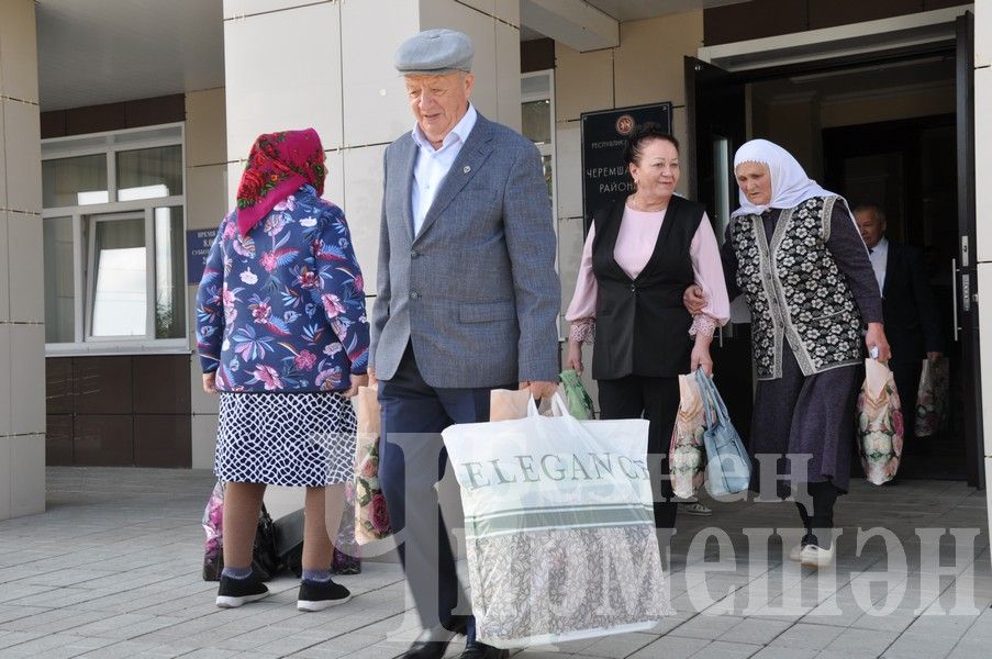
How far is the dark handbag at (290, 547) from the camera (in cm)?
513.7
